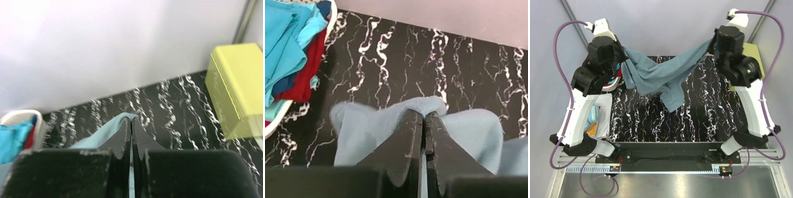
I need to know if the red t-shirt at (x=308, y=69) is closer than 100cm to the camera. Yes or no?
Yes.

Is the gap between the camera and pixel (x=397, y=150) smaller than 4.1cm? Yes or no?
No.

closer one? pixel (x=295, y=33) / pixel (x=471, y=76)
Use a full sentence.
Of pixel (x=295, y=33) and pixel (x=471, y=76), the one in front from the camera's view is pixel (x=295, y=33).

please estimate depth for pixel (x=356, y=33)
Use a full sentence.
From where the picture was taken, pixel (x=356, y=33) is about 73.4cm away.

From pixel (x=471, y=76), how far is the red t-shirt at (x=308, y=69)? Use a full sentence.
The distance of pixel (x=471, y=76) from the red t-shirt at (x=308, y=69) is about 37.6cm.

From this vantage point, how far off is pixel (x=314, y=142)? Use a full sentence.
Relative to the camera, pixel (x=314, y=142) sits at a depth of 61.9cm.

